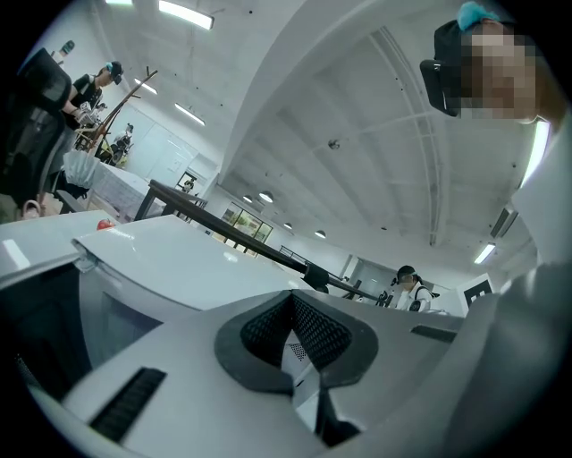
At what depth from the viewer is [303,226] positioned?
605.3 centimetres

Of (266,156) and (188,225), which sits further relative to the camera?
(266,156)

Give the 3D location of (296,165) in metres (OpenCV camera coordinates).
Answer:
(0.274, -1.830, 3.721)

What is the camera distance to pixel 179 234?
0.624 ft

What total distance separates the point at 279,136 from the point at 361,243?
16.231ft

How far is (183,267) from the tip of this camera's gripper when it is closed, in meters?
0.117

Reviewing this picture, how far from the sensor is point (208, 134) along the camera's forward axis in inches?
140.20

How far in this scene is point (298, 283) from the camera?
1.199ft

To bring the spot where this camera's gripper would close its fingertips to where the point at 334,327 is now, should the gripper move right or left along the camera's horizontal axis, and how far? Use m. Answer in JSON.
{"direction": "right", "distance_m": 0.019}

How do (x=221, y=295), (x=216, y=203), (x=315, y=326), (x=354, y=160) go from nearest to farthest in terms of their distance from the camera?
(x=315, y=326) → (x=221, y=295) → (x=354, y=160) → (x=216, y=203)

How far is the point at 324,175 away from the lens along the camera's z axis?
11.865 ft

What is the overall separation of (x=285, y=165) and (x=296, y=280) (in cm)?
410.9

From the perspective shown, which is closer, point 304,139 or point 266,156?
point 304,139

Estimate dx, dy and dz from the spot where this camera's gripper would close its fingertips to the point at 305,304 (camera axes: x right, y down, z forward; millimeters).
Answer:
(5, 2, -22)

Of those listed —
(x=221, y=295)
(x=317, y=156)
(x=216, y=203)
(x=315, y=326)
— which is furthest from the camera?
(x=216, y=203)

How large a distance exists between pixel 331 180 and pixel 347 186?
1.617 feet

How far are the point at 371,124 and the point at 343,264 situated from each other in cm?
544.9

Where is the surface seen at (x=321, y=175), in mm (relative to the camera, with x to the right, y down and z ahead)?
(989, -1496, 3675)

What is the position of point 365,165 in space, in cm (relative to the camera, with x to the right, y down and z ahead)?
(178.6, -141.4, 267.8)

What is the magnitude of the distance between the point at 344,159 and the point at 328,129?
0.827 metres

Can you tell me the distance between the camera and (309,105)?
1.981 meters

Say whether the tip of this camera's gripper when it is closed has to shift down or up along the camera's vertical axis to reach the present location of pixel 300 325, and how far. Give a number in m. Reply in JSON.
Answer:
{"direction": "down", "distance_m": 0.022}

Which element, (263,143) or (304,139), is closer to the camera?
(304,139)

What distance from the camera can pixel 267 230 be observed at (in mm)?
5859

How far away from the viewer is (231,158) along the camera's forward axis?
266.1cm

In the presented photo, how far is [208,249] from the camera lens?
0.224m

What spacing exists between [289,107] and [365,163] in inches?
79.13
